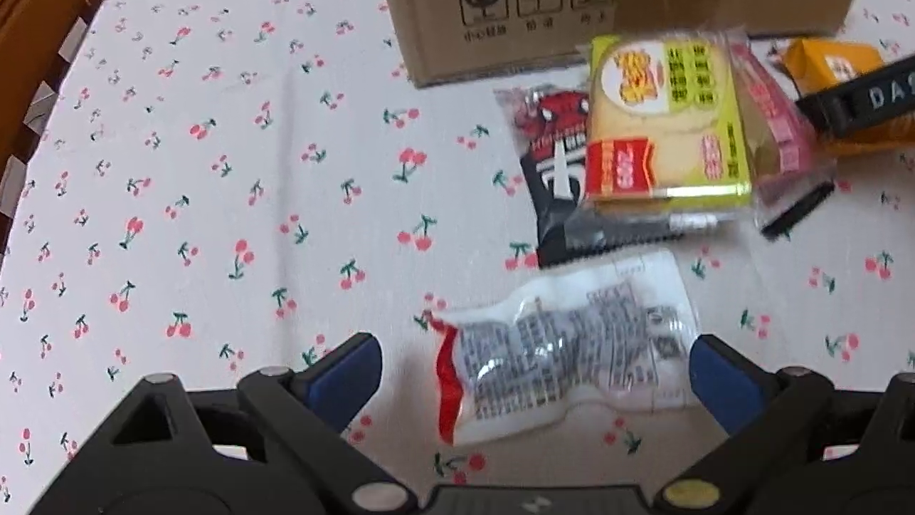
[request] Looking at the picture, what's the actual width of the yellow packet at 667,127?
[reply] 5.5 cm
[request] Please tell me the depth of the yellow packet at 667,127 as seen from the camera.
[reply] 18.2 cm
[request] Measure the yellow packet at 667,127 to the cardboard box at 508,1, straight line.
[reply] 8.7 cm
